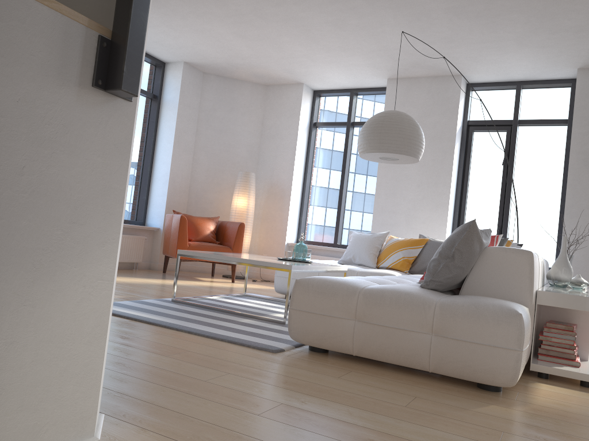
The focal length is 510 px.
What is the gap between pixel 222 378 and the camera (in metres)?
2.19

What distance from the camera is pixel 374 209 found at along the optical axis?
695 centimetres

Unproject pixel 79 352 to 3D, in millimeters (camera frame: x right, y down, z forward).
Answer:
(-492, 302, 1166)

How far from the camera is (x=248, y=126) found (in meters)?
7.87

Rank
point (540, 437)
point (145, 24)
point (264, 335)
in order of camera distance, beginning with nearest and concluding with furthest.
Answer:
point (145, 24), point (540, 437), point (264, 335)

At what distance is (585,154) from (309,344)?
462 cm

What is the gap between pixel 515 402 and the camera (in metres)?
2.34

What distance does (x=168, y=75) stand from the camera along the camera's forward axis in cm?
738

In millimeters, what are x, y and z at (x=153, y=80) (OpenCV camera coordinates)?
(-2054, -2045, 7419)

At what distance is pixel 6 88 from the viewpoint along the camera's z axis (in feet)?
3.18

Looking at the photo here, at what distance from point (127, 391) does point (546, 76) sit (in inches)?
247

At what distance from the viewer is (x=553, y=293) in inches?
114

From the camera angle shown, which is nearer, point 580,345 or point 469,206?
point 580,345

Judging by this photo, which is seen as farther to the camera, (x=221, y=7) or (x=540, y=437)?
(x=221, y=7)

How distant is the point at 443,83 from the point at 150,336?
17.4 ft

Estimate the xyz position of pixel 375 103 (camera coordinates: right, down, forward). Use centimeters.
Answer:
(121, -175, 758)

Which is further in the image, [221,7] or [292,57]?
[292,57]

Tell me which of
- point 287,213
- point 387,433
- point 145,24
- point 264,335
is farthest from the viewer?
point 287,213

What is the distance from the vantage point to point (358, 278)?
3358 millimetres

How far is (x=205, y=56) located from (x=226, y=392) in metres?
5.84

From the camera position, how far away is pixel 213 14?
560cm

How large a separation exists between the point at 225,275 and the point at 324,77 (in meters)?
3.18

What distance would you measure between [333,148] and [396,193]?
4.82 feet
